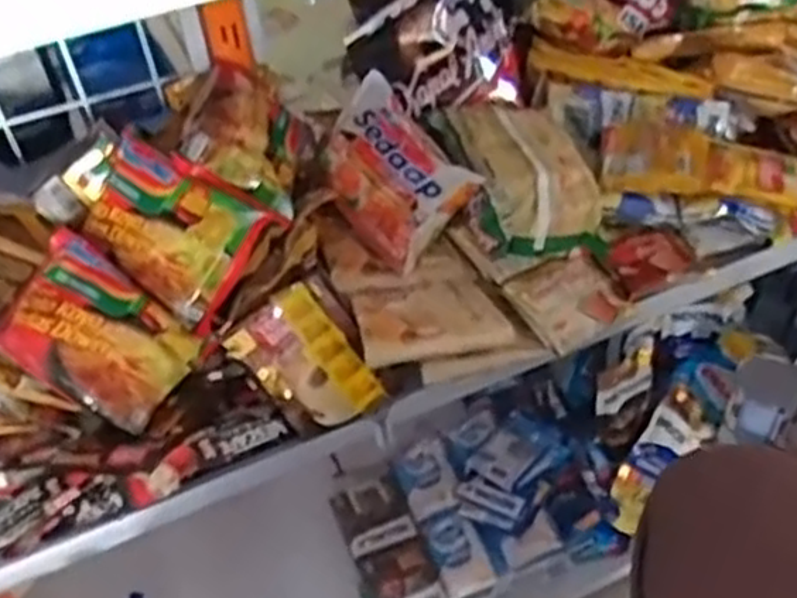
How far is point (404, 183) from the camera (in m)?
0.738
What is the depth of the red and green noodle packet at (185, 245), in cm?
69.1
